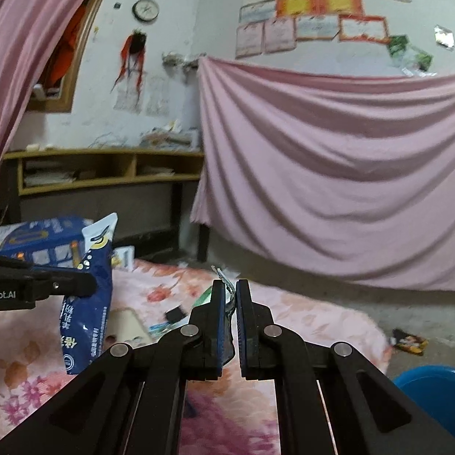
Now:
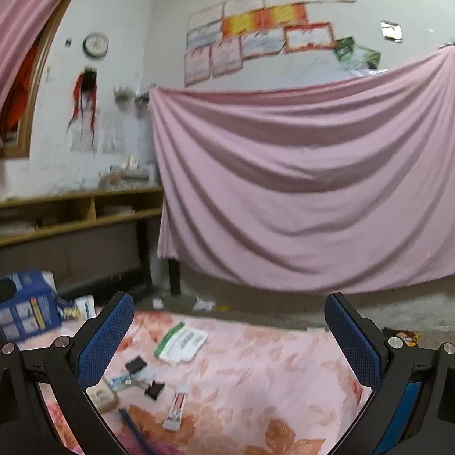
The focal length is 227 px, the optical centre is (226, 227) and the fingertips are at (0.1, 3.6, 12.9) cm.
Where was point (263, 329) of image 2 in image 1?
[299, 297]
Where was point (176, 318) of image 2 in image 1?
[216, 277]
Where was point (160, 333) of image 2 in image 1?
[199, 288]
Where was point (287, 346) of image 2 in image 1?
[320, 316]
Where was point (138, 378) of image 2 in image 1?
[176, 327]
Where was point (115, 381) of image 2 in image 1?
[153, 329]
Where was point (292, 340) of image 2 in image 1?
[324, 311]
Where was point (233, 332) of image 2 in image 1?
[271, 296]
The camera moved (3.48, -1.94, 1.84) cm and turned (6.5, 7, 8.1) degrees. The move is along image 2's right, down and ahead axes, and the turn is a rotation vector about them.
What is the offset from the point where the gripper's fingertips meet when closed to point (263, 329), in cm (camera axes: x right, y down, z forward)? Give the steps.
In image 1: (299, 297)
Lens distortion: too large to triangulate
Estimated depth ≈ 31.0 cm
Right of the camera ≈ 5.5 cm
Down from the camera ≈ 15.1 cm
Offset = (right, down, depth) - fingertips = (5.5, 15.1, 31.0) - (0.1, 3.6, 12.9) = (5.4, 11.5, 18.1) cm
Would the fingertips close on that exact spot? no
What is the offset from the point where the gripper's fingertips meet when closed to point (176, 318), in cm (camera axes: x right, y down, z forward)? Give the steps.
In image 1: (216, 277)
Lens distortion: too large to triangulate
Estimated depth ≈ 35.3 cm
Right of the camera ≈ -8.4 cm
Down from the camera ≈ 15.3 cm
Offset = (right, down, depth) - fingertips = (-8.4, 15.3, 35.3) - (0.1, 3.6, 12.9) = (-8.5, 11.7, 22.4) cm
Would the fingertips close on that exact spot? no
